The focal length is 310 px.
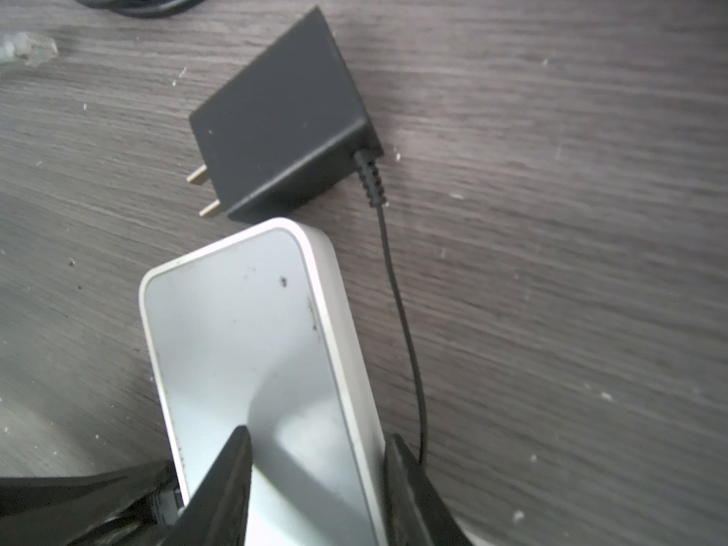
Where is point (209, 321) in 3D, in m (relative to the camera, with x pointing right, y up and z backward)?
(-0.050, -0.015, -0.093)

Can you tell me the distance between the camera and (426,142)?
10.1cm

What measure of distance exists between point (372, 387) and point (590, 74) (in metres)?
0.11

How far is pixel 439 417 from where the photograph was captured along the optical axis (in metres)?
0.10

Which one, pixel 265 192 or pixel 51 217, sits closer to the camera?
pixel 265 192

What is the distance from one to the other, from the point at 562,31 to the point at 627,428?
103mm

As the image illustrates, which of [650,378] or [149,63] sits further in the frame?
[149,63]

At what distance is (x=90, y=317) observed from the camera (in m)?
0.14

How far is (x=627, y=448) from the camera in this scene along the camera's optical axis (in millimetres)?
93

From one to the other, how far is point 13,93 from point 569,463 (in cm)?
28.9

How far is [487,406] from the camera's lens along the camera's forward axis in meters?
0.10

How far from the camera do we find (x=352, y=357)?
95mm

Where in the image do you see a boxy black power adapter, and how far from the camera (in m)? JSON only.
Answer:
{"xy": [280, 128], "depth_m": 0.084}

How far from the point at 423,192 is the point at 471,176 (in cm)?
1.4

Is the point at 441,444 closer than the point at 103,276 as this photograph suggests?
Yes

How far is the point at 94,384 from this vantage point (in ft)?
0.44

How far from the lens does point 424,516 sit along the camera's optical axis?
0.07 metres

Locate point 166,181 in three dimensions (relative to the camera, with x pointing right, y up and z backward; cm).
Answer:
(-8.5, 3.7, -12.2)
